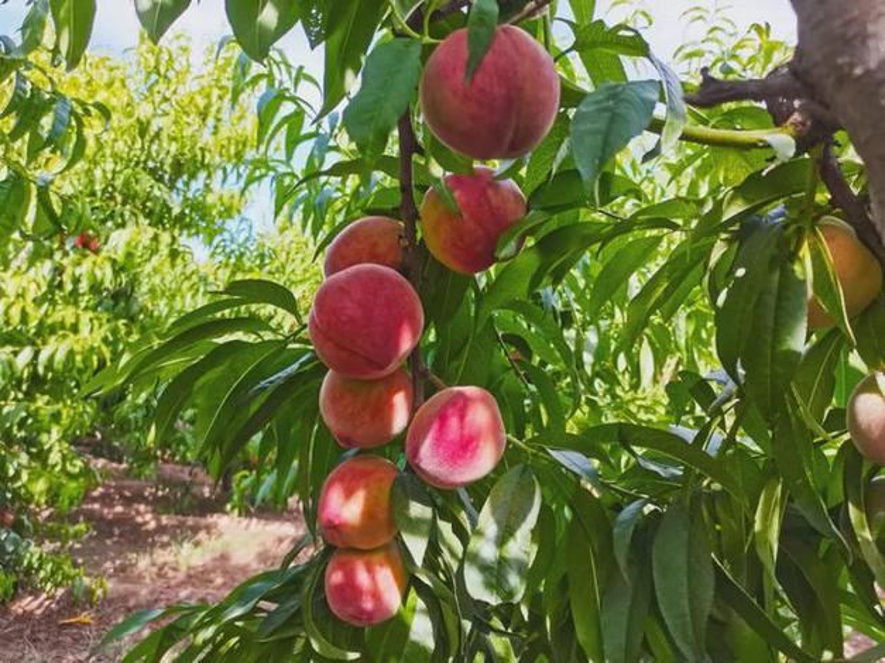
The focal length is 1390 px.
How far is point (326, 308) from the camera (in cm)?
85.3
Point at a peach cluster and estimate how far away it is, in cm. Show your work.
Pixel: (393, 318)
Endpoints: (338, 614), (498, 30)
Span in pixels = √((498 - 338)² + (614 - 30)²) = 606 px
True span ≈ 36.5 cm
Distance from the camera = focal length · true span / span in pixels = 1390 · 36.5 / 606 = 83.7 cm
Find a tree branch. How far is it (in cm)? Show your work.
Pixel: (411, 234)
Endpoints: (405, 110), (417, 406)
Span in pixels = √((417 - 405)² + (406 - 110)²) = 296 px
True span ≈ 18.5 cm
Distance from the camera = focal length · true span / span in pixels = 1390 · 18.5 / 296 = 86.9 cm
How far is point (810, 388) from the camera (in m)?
0.809
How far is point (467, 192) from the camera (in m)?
0.861
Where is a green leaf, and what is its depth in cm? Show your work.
Pixel: (666, 449)
Endpoints: (582, 430), (740, 483)
Span in pixels = √((740 - 582)² + (483 - 430)²) = 167 px
True span ≈ 9.8 cm
Distance from the camera = focal length · true span / span in pixels = 1390 · 9.8 / 167 = 81.6 cm
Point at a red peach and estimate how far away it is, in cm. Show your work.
Pixel: (491, 95)
Endpoints: (421, 102), (558, 89)
Span in pixels = √((558 - 421)² + (102 - 89)²) = 138 px
True span ≈ 7.2 cm
Distance from the camera = focal length · true span / span in pixels = 1390 · 7.2 / 138 = 72.5 cm
